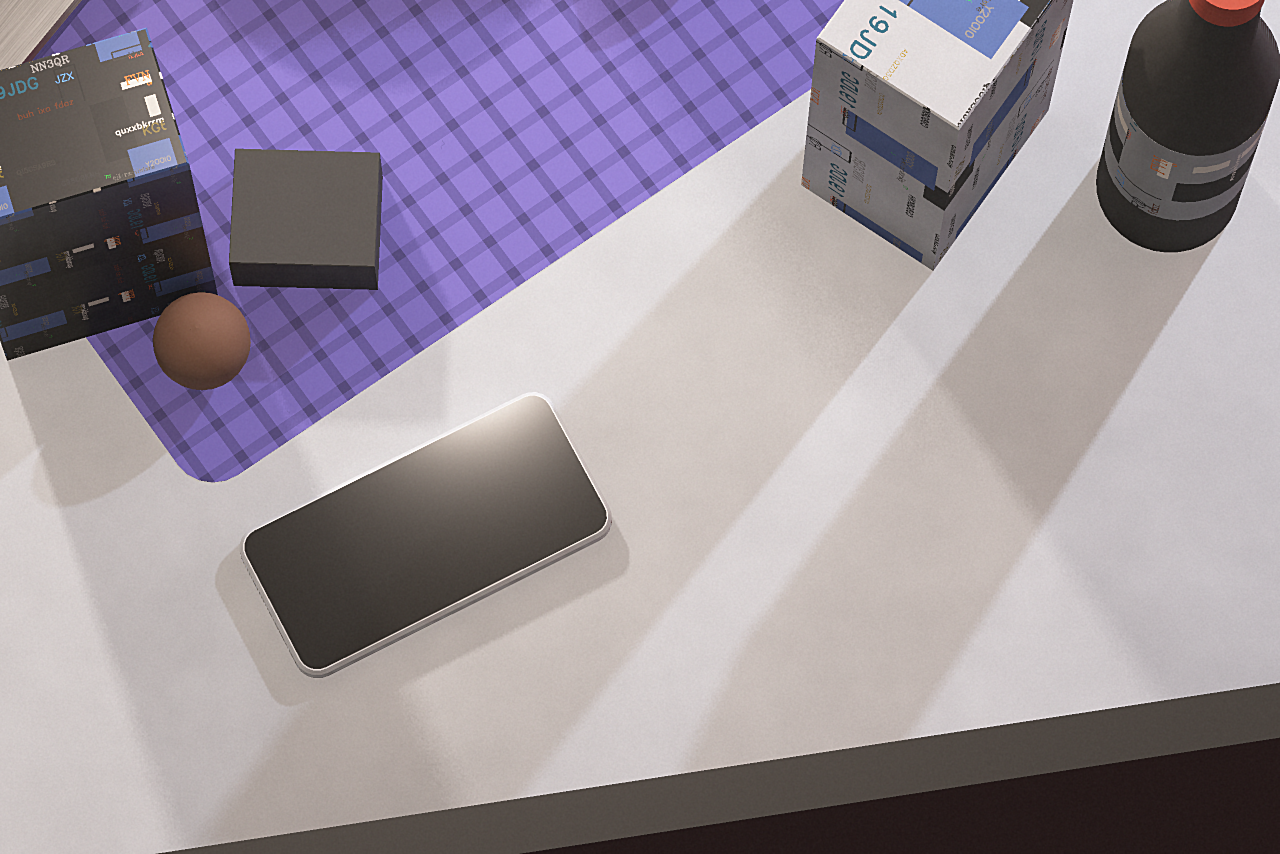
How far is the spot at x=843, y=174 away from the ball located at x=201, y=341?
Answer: About 27 centimetres
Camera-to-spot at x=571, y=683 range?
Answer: About 211 centimetres
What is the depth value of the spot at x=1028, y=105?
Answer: About 212 centimetres
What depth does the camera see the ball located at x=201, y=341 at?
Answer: About 211 centimetres
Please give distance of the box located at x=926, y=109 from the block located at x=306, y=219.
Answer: About 28 centimetres
